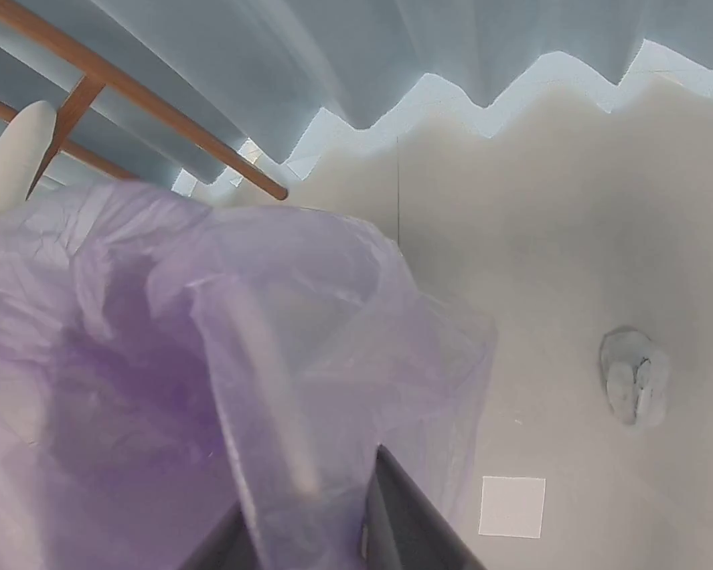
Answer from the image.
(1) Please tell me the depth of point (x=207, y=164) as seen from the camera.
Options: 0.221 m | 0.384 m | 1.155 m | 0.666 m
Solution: 0.666 m
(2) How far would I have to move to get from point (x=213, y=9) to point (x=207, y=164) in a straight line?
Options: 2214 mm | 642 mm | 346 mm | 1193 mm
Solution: 346 mm
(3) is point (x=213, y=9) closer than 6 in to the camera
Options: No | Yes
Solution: No
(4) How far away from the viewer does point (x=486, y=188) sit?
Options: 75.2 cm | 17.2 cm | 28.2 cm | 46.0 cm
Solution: 46.0 cm
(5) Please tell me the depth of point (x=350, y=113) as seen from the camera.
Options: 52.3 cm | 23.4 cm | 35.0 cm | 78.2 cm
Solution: 52.3 cm
